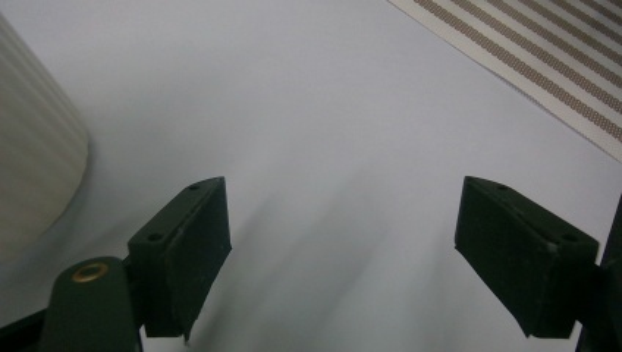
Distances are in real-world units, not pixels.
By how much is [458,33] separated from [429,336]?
0.175m

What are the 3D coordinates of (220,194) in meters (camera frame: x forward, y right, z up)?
(0.093, -0.026, -0.005)

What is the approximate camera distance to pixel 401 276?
0.129m

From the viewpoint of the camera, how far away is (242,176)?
135 mm

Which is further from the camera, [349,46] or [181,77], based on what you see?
[349,46]

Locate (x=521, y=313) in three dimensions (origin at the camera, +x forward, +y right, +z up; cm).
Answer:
(6.5, 4.4, -2.8)

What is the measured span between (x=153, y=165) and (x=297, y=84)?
7.7cm

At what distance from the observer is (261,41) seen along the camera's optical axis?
16.7cm

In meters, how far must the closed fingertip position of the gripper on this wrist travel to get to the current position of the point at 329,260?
0.030

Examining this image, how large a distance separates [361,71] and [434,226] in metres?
0.089

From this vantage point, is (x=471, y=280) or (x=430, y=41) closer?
(x=471, y=280)

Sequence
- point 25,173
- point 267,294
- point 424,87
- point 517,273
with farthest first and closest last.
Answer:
point 424,87 > point 267,294 > point 25,173 > point 517,273

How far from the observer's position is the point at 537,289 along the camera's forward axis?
0.198 feet

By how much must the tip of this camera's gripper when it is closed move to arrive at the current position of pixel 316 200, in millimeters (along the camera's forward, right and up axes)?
(23, -7, -3)

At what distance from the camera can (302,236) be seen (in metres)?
0.129

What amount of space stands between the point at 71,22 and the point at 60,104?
0.073 meters

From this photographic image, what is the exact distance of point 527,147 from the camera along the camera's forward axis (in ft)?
0.557

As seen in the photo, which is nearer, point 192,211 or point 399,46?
point 192,211

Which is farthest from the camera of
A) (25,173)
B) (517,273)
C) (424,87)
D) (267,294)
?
(424,87)

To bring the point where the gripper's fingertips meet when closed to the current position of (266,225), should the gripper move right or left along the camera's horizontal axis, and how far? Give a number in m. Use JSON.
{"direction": "left", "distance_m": 0.028}

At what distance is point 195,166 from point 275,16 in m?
0.099

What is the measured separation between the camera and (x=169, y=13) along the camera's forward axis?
16.3cm

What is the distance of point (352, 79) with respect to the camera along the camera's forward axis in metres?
0.167

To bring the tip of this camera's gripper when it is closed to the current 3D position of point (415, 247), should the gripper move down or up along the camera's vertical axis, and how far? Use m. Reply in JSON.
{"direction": "down", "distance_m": 0.023}

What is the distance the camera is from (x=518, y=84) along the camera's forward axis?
0.618 feet

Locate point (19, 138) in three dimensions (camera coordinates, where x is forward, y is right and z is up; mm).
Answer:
(85, -78, 10)
